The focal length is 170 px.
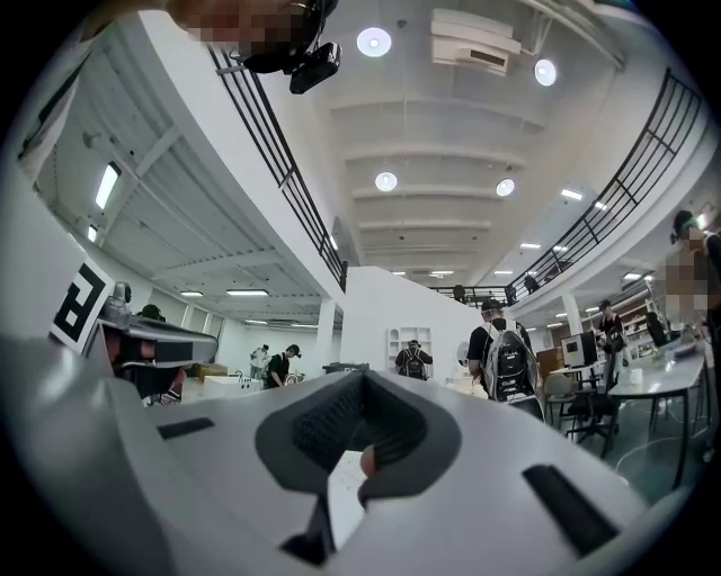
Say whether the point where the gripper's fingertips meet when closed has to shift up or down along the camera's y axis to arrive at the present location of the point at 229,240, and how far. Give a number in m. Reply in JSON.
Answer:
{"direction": "up", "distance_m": 0.831}

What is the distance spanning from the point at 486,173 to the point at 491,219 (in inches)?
92.85

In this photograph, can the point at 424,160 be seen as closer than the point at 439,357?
No

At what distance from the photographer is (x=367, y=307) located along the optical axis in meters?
4.54

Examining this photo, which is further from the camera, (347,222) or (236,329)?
(236,329)

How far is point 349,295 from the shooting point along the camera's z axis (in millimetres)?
4805

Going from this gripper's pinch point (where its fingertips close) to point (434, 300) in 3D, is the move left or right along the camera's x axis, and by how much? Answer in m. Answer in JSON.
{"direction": "right", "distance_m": 1.882}

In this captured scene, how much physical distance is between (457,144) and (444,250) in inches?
199.40

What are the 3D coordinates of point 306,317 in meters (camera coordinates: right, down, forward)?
(-2.167, 1.128, 6.302)

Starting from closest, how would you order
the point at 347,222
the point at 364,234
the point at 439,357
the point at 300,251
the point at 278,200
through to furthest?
the point at 278,200, the point at 300,251, the point at 439,357, the point at 347,222, the point at 364,234

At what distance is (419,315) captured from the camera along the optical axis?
4.20m

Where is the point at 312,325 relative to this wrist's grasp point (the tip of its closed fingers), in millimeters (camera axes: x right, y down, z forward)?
(-1950, 1382, 6219)

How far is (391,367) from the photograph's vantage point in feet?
12.21

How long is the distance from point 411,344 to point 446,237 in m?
6.09

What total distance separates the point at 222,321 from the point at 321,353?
6.43m

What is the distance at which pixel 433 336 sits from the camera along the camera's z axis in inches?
155.19

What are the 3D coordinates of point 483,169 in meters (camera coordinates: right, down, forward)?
(3.987, -3.963, 4.271)

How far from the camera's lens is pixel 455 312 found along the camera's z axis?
418.9 cm

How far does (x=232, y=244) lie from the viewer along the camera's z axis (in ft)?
7.83

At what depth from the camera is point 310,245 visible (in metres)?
2.67

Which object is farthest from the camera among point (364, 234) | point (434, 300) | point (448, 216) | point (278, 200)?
point (364, 234)

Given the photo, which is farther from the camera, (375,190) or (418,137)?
(375,190)

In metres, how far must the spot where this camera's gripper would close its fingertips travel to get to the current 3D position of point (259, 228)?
2.14

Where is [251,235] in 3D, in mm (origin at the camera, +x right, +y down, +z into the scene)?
(-1658, -786, 2210)

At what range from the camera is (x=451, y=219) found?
255.01 inches

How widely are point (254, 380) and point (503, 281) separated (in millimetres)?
12832

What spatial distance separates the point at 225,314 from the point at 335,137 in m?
8.02
